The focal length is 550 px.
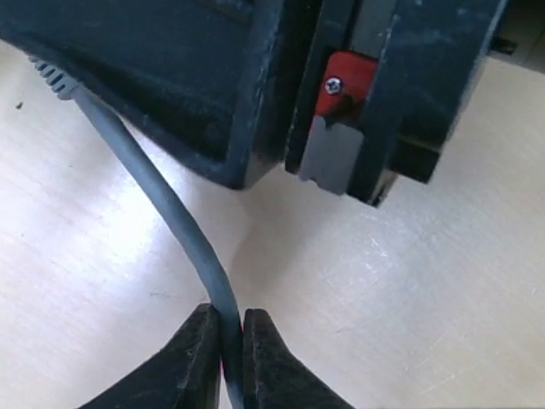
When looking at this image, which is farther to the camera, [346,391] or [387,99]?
[346,391]

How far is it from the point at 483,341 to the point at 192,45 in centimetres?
13.1

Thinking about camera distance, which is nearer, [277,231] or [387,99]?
[387,99]

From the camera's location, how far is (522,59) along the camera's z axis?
7.7cm

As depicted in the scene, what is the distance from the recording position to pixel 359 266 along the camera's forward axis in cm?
16.3

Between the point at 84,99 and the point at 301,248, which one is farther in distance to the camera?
the point at 301,248

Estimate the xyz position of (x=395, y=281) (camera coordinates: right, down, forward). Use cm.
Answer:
(3.7, 2.3, 16.4)

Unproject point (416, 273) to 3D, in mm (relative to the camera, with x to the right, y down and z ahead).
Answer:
(43, 21, 163)

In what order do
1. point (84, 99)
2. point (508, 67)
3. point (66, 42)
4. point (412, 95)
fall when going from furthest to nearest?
point (508, 67) > point (84, 99) > point (66, 42) > point (412, 95)

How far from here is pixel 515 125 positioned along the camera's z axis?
0.513ft

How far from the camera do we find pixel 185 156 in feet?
0.28

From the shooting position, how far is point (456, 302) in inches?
6.49

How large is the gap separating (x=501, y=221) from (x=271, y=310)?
0.238 ft

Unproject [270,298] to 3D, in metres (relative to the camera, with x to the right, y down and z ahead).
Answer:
(-0.001, 0.029, 0.164)

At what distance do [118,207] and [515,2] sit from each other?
0.12 m

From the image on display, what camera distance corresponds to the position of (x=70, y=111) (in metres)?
0.15

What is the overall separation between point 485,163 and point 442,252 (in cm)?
2.8

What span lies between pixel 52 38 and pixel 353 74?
0.06 meters

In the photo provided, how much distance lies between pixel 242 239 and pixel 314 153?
0.09m

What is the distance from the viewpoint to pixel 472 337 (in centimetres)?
16.7

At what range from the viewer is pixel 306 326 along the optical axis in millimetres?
166

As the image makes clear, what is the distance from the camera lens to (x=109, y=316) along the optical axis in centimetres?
16.5

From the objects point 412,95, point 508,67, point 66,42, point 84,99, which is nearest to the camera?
point 412,95
